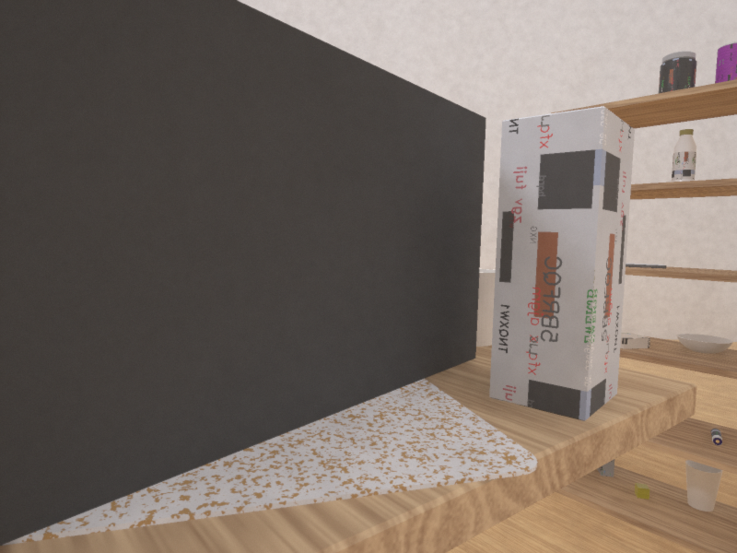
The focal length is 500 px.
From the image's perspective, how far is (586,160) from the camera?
306 mm

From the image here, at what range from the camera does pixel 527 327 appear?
0.34 m

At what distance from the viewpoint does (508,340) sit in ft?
1.13

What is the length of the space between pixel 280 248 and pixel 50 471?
0.14 m

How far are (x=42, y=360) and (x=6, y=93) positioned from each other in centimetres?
9.3

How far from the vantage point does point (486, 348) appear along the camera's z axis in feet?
1.69

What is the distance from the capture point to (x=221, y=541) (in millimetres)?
182

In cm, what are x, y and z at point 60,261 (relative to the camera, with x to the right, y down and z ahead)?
(-11.3, -0.6, 18.2)

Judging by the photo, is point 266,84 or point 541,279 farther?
point 541,279

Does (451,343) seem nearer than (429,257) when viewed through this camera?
No

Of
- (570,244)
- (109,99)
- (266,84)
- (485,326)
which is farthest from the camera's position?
(485,326)

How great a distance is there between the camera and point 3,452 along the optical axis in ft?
0.56

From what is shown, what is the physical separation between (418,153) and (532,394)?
7.39 inches

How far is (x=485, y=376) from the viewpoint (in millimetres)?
411

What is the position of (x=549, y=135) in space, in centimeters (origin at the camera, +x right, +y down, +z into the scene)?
(11.7, -9.1, 32.0)

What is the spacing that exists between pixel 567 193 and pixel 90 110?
264 millimetres

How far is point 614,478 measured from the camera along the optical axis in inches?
58.63
